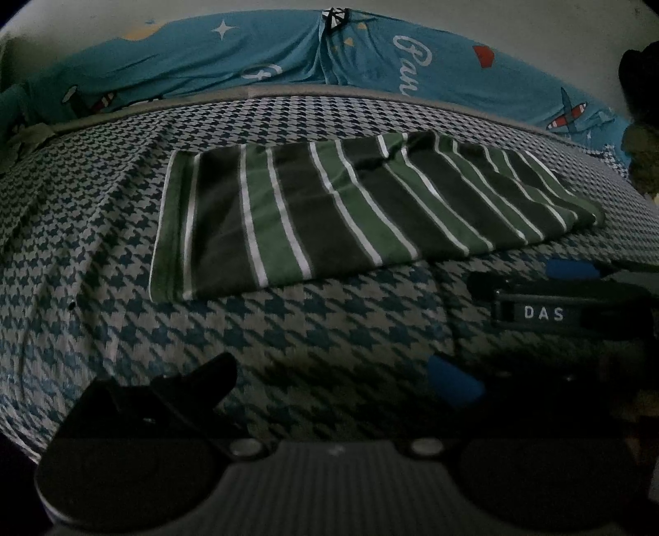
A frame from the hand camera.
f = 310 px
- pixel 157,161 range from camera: 29.8 centimetres
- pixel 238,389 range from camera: 15.3 centimetres
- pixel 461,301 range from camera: 20.0 centimetres
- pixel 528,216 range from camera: 26.5 centimetres
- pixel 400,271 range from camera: 21.1 centimetres
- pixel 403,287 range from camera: 20.2 centimetres
